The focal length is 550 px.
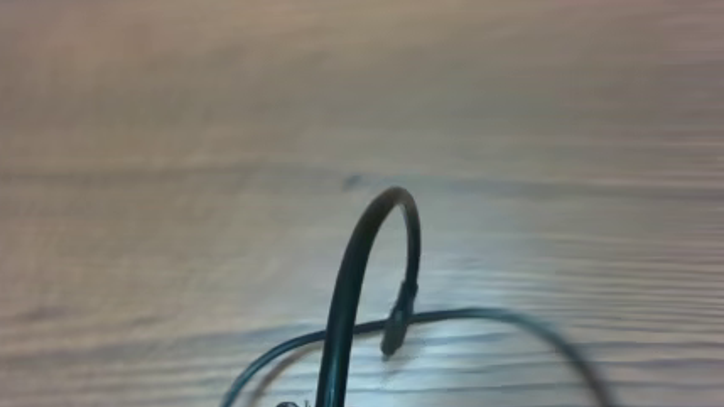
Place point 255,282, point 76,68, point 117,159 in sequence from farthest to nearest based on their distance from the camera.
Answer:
point 76,68 → point 117,159 → point 255,282

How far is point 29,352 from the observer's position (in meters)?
0.312

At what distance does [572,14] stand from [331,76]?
0.521 feet

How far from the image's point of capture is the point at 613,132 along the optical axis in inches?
12.96

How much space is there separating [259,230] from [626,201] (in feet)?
0.693

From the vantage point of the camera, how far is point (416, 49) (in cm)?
36.3

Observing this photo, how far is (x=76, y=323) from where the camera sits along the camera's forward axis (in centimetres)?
31.6

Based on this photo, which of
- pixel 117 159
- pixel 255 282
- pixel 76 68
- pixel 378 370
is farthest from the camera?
pixel 76 68

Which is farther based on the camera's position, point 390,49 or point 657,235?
point 390,49

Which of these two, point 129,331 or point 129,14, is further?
point 129,14

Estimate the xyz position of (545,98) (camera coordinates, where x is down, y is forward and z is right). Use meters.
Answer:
(-0.063, 0.342, 0.111)

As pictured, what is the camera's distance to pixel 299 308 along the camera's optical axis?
308mm

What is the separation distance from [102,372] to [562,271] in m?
0.267

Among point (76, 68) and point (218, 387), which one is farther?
point (76, 68)

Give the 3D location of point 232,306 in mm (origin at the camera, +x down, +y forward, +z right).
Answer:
(60, 311, -76)

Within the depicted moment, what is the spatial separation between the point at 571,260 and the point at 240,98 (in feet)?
0.744

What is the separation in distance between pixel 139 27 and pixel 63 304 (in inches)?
7.99

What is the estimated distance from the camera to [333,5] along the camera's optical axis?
1.257 feet

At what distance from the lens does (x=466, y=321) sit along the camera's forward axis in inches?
11.69

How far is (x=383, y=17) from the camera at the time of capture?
37.5 centimetres

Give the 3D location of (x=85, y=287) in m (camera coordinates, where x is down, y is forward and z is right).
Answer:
(0.052, 0.324, -0.170)

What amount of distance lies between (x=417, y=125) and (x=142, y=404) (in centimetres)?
23.0

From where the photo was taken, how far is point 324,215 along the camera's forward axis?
0.327m
